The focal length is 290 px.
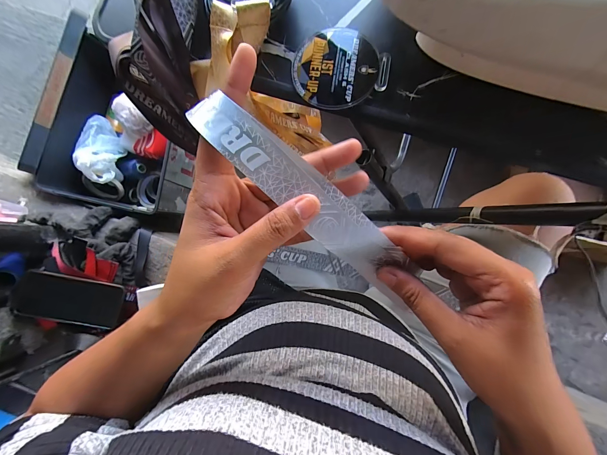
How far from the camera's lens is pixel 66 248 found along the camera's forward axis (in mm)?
546

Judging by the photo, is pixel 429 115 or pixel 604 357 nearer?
pixel 429 115

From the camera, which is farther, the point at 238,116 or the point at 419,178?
the point at 419,178

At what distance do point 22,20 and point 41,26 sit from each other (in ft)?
0.182

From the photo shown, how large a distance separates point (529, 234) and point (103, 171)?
814 mm

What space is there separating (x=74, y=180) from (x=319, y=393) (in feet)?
2.558

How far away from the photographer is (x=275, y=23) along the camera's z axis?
0.263 meters

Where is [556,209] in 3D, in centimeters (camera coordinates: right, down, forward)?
(27.4, -2.0, 31.1)

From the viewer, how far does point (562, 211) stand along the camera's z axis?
30.5cm

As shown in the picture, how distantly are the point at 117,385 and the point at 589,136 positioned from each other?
1.480ft

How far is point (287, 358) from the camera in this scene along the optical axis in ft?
0.826

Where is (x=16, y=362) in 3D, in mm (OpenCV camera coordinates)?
(-586, 277, 588)

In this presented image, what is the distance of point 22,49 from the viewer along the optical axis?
2.747 feet

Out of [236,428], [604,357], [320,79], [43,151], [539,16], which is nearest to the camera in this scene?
[236,428]

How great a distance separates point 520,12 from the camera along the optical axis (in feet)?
0.631

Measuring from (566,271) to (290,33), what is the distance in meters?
1.025

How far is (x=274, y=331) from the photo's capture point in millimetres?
277

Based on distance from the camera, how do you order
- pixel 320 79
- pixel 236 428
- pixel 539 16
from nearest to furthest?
pixel 236 428, pixel 539 16, pixel 320 79

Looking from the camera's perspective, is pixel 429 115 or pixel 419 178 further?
pixel 419 178

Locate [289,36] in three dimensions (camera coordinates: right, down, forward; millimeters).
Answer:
(-13, -174, 261)

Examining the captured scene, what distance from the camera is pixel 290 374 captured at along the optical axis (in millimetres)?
243

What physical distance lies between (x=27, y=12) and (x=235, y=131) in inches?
47.39

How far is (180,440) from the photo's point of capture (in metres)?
0.143
